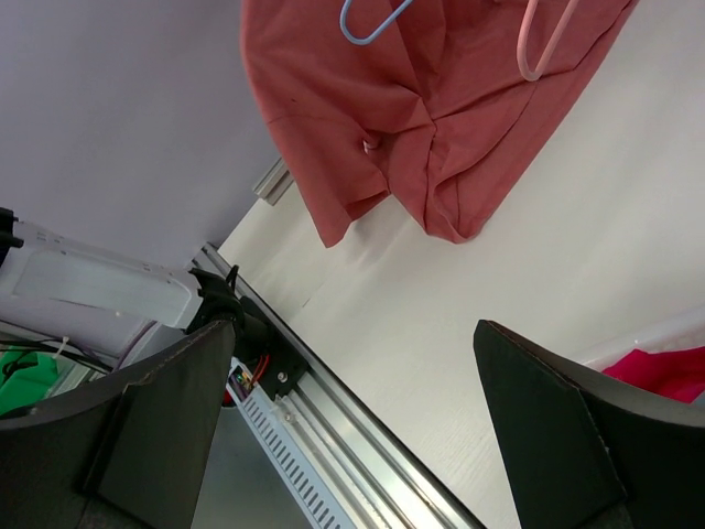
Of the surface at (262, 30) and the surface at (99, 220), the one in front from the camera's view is the surface at (262, 30).
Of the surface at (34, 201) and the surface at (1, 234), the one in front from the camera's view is the surface at (1, 234).
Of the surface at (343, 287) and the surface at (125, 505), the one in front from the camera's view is the surface at (125, 505).
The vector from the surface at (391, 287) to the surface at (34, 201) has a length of 56.6 centimeters.
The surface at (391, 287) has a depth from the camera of 56.4 centimeters.
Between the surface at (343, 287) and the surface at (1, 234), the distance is 38.0 centimeters.
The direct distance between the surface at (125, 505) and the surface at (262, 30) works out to 46.2 centimeters.
